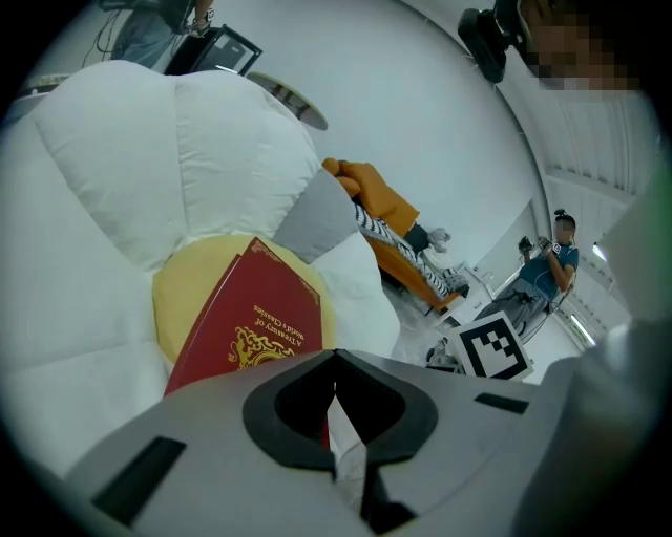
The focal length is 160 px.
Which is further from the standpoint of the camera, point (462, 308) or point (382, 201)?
point (462, 308)

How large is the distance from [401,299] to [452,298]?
1.761 feet

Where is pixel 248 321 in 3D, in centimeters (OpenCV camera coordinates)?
(-8.9, 5.5, 14.8)

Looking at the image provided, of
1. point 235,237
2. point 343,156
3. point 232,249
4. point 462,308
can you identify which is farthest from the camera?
point 462,308

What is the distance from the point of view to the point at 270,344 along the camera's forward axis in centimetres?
15.6

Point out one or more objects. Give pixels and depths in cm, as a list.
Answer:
- book (248,320): 14.9 cm

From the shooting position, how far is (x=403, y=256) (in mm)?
1147

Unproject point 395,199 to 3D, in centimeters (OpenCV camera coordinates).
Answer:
(55.8, -63.7, 134.1)

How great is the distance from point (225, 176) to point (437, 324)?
90.42 inches

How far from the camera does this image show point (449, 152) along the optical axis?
1.25 meters

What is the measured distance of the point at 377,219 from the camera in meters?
1.26

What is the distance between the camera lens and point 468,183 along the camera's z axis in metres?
1.39

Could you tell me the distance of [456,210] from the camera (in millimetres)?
1575

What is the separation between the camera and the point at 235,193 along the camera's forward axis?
29.7cm

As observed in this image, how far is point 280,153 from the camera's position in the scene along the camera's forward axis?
1.135 feet

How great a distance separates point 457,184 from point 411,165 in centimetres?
62.5

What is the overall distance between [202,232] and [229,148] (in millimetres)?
182

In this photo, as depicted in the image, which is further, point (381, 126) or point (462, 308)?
point (462, 308)
